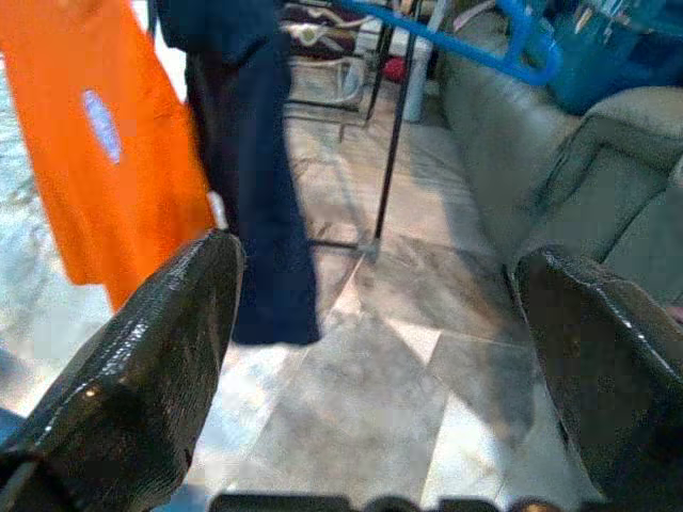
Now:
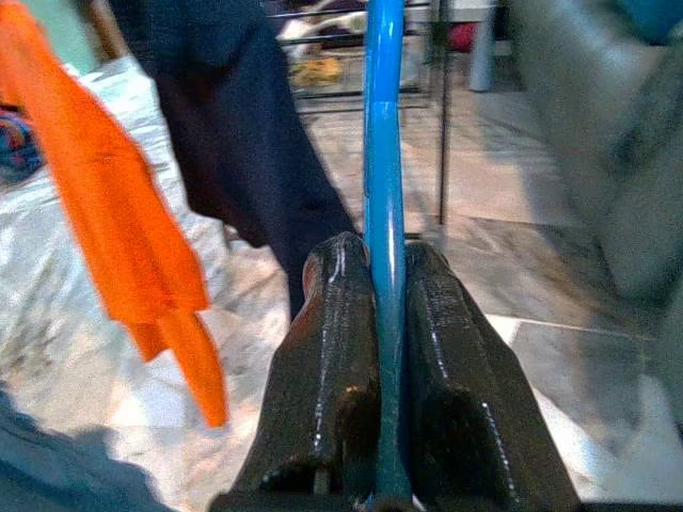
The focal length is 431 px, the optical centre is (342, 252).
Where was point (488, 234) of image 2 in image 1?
[414, 252]
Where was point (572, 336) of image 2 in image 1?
[482, 347]
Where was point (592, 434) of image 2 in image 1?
[496, 431]
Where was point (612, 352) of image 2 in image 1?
[512, 363]
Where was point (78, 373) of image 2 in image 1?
out of view
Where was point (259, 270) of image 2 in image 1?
hidden
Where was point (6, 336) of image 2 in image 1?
out of view
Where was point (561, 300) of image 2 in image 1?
[474, 316]
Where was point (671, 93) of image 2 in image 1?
[581, 154]
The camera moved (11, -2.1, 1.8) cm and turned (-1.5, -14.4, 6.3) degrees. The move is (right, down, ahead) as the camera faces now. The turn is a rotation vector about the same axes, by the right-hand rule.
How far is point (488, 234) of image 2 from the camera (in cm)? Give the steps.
Same point in image 1: (414, 252)
Lens distortion: small
Without the rotation = (414, 252) rotated by (1.5, 14.4, -6.3) degrees = (532, 225)
Shift in x = 532 − 488 = 44 px
Pixels from centre = 532 − 342 = 190 px
Depth = (focal length × move right − pixels from centre × move ahead) ÷ shift = (431 × 11 − 190 × 1.8) ÷ 44 = (4741 − 342) ÷ 44 = 4399 ÷ 44 = 100.0 cm
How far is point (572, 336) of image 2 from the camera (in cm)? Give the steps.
Same point in image 1: (482, 347)
Lens distortion: small
Without the rotation = (482, 347) rotated by (1.5, 14.4, -6.3) degrees = (625, 322)
Shift in x = 625 − 572 = 53 px
Pixels from centre = 625 − 342 = 283 px
Depth = (focal length × move right − pixels from centre × move ahead) ÷ shift = (431 × 11 − 283 × 1.8) ÷ 53 = (4741 − 509.4) ÷ 53 = 4231.6 ÷ 53 = 79.8 cm
